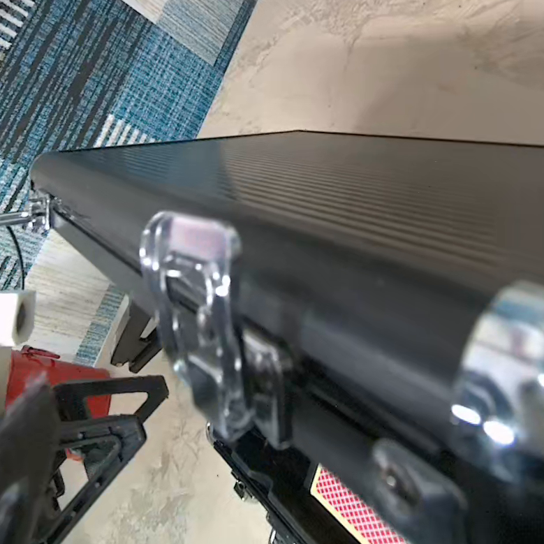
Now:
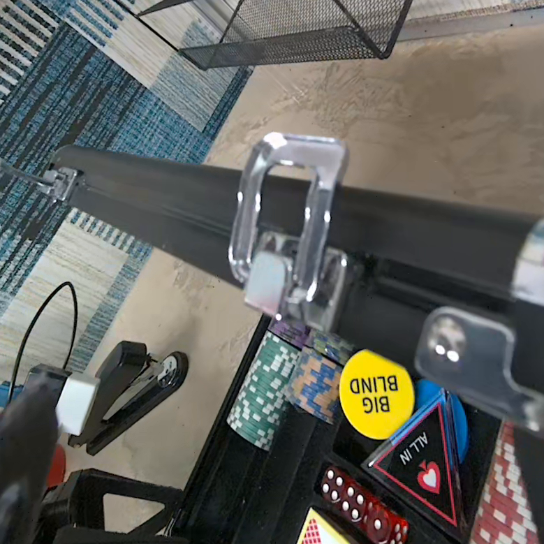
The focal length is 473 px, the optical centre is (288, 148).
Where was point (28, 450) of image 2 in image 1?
on the gripper
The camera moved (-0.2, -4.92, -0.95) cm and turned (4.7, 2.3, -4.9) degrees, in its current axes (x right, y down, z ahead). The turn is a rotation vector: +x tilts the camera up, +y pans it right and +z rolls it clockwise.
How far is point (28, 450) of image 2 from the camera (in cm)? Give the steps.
In image 1: it moves with the camera, so can't triangulate
Estimated depth ~ 8.4 cm
